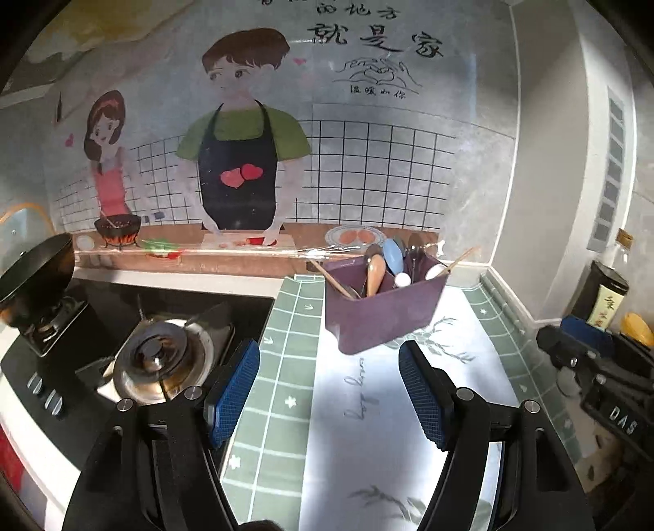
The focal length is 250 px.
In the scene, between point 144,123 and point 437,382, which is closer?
point 437,382

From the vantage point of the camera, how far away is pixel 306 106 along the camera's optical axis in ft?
1.156

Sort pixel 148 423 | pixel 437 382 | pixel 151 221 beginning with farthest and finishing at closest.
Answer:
pixel 151 221 > pixel 437 382 > pixel 148 423

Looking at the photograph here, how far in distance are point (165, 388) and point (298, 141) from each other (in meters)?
0.433

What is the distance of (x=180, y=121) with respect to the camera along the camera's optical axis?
0.359m

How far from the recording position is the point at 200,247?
0.504m

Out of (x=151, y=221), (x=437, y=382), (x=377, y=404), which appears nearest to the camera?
(x=437, y=382)

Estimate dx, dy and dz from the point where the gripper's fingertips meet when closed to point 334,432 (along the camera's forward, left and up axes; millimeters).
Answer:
(117, -8, -143)

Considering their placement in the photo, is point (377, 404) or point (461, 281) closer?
point (377, 404)

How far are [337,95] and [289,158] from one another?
14.1 cm

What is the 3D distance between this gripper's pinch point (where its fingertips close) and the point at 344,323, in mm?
198

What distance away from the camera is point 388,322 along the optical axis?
0.340m

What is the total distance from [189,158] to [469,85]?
0.548 metres

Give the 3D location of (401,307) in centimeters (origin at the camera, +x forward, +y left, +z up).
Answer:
(33.5, -10.1, -4.3)

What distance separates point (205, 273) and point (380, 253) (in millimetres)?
386

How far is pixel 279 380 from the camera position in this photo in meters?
0.305

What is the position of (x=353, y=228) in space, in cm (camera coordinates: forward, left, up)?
(46.8, -4.8, 9.0)

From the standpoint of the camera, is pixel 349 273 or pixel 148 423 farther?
pixel 349 273

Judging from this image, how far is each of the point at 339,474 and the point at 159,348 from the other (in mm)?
283

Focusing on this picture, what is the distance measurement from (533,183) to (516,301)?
0.730 feet

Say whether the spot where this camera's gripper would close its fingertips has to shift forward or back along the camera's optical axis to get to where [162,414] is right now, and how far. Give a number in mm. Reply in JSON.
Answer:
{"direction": "back", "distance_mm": 68}

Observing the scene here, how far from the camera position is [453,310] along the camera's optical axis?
0.440 m

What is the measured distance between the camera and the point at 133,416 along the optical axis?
0.054 m

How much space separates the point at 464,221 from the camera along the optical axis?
0.442m

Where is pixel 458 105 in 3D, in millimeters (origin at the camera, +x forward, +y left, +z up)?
(325, -230, 303)

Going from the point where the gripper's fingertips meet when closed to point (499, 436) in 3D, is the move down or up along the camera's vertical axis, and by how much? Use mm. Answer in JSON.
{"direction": "down", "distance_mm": 20}

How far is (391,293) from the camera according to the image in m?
0.310
